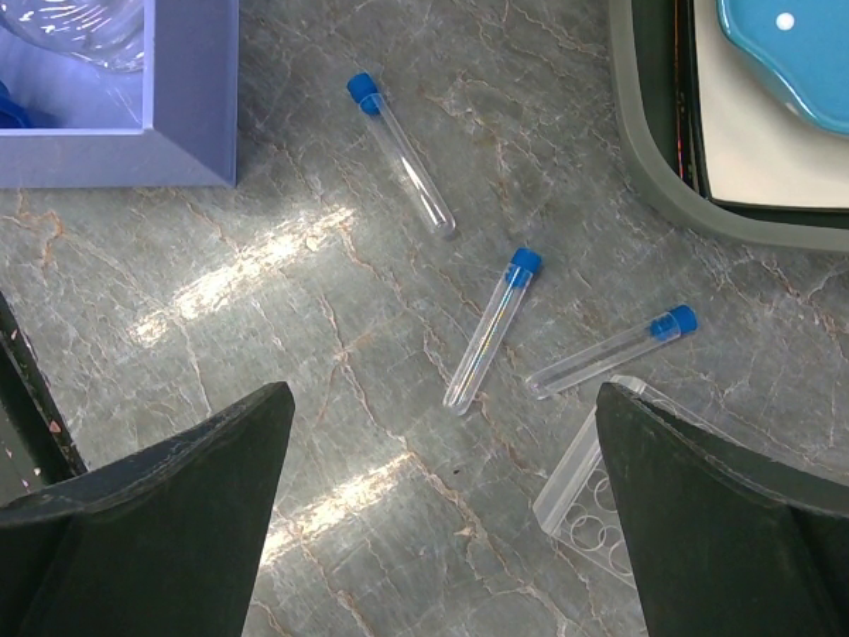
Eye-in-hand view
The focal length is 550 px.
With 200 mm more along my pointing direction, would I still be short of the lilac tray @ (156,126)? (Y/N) N
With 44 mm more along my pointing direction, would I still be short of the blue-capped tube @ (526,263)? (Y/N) Y
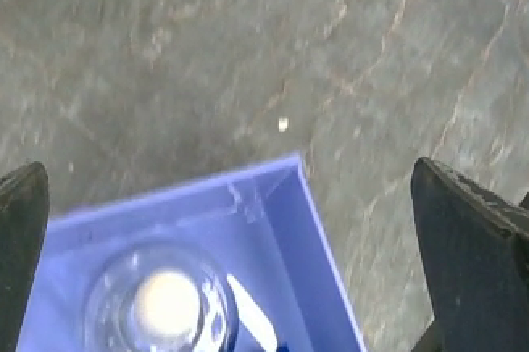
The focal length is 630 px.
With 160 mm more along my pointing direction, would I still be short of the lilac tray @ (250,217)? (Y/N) N
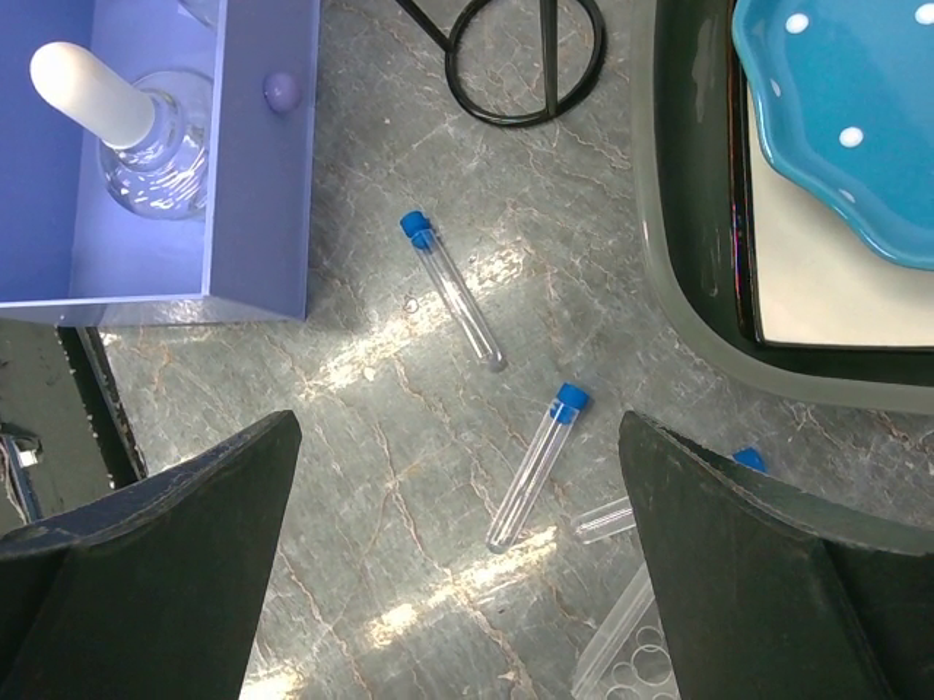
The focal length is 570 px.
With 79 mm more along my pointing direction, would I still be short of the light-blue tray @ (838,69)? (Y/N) Y
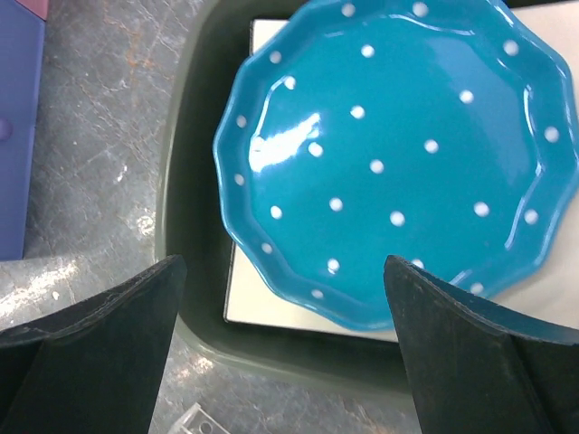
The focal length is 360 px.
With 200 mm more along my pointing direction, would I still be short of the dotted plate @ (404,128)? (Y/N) N
